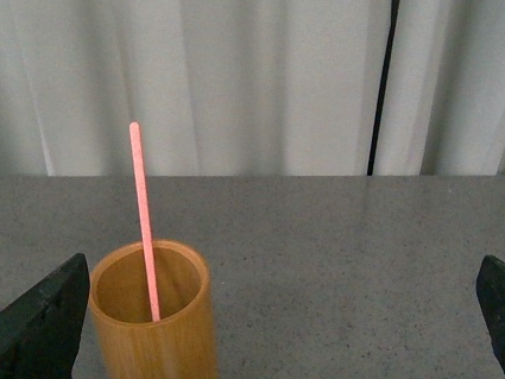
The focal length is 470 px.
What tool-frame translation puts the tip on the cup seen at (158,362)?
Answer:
Left: 2.1 in / down: 7.0 in / forward: 4.3 in
